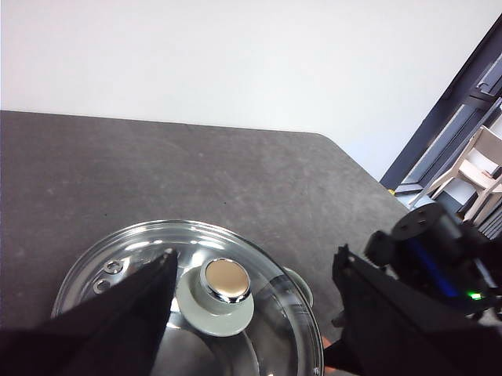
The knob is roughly 0.060 m across.
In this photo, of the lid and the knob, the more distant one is the lid.
